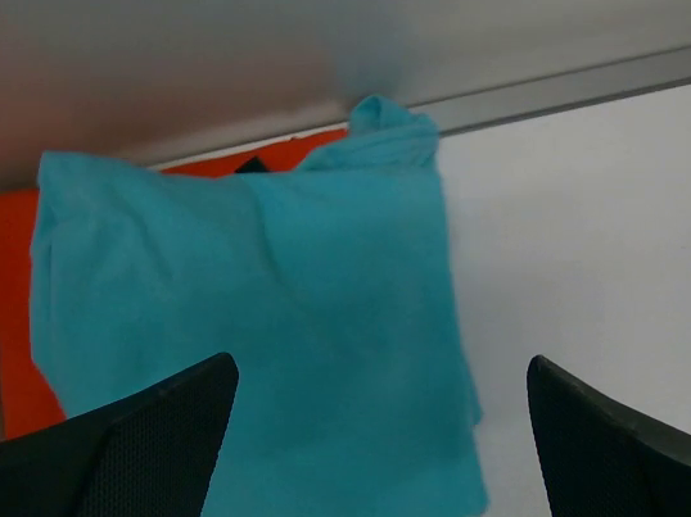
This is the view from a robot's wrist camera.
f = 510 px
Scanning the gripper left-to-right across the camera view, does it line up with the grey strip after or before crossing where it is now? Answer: after
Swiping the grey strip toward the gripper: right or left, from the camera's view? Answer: left
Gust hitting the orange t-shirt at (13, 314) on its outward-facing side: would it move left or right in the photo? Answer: right
